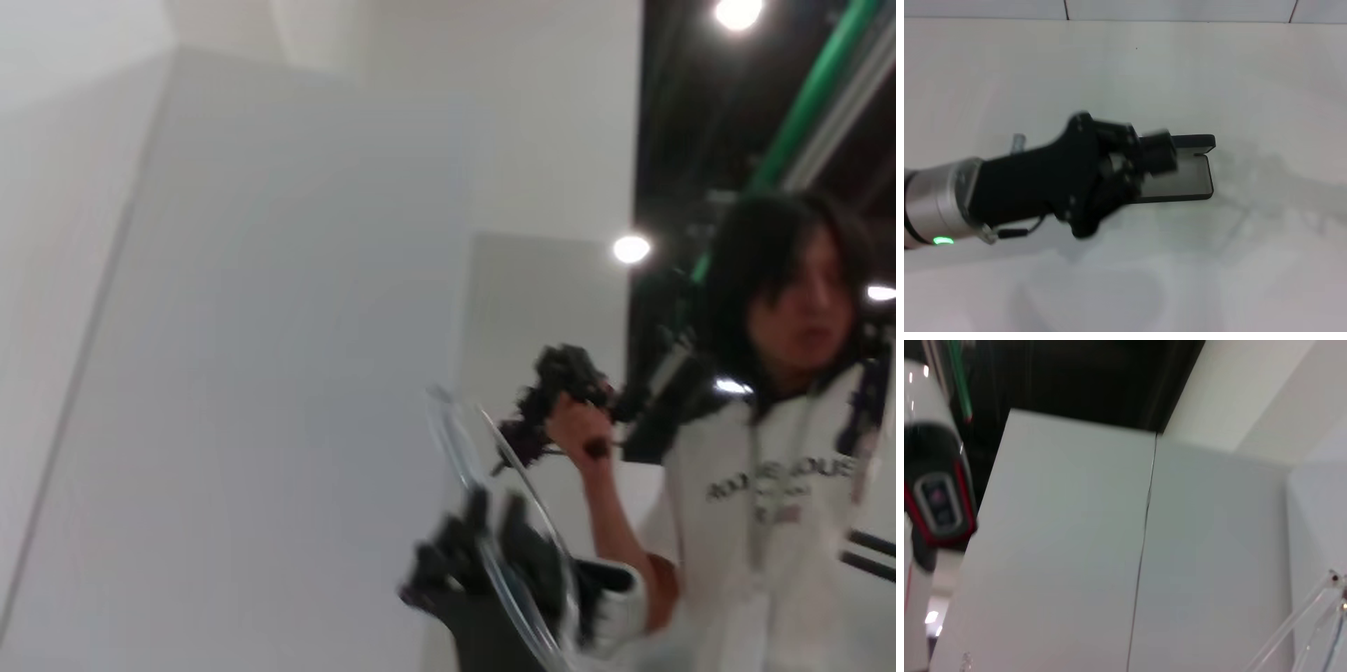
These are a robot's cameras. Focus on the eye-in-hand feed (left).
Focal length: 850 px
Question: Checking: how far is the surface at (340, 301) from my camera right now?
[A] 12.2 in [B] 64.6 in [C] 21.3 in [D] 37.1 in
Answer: [D] 37.1 in

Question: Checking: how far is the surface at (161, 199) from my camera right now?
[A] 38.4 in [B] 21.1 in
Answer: [A] 38.4 in

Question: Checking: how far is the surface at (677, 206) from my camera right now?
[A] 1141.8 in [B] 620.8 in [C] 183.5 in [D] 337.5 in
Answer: [C] 183.5 in

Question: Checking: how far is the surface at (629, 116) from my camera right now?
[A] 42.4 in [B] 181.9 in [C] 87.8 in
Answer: [C] 87.8 in

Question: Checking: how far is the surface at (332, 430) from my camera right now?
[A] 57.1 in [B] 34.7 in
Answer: [B] 34.7 in

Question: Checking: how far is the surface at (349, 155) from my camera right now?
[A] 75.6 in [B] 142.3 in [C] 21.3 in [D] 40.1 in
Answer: [D] 40.1 in

